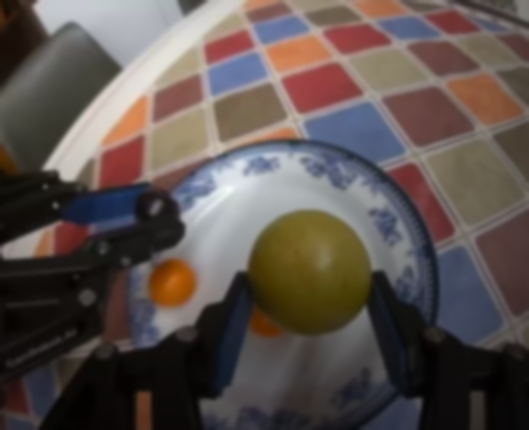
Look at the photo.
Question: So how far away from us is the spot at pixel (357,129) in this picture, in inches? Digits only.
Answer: 9.0

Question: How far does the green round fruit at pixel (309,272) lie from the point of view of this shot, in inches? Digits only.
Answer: 3.8

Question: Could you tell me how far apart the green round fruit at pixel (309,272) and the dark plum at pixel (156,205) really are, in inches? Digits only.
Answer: 4.0

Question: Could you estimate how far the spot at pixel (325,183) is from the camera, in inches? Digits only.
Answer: 8.0

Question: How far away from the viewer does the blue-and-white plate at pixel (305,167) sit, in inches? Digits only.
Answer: 8.4

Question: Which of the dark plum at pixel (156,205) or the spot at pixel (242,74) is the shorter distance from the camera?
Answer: dark plum at pixel (156,205)

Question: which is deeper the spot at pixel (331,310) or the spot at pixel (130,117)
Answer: spot at pixel (130,117)

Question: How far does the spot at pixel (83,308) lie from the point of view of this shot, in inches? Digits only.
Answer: 3.3

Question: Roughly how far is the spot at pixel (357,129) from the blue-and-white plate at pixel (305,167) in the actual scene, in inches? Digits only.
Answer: 2.4

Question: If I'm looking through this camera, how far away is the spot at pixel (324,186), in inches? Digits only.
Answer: 8.0

